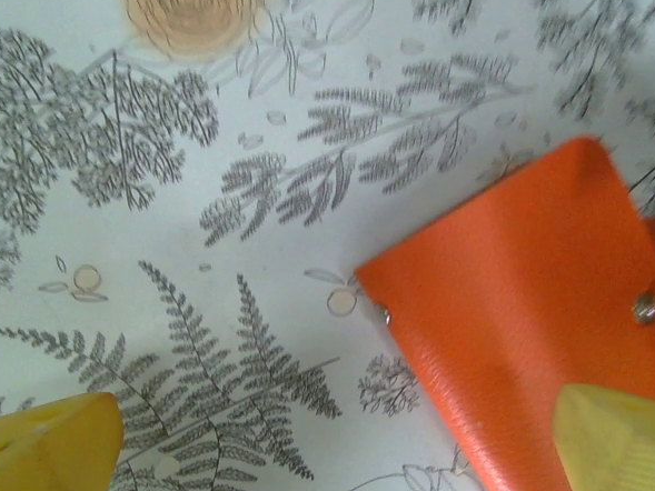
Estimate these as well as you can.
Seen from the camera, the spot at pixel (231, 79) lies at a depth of 131 mm.
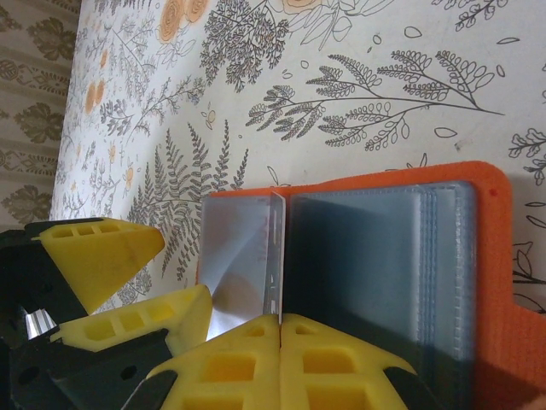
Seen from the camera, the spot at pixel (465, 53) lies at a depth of 96 mm.
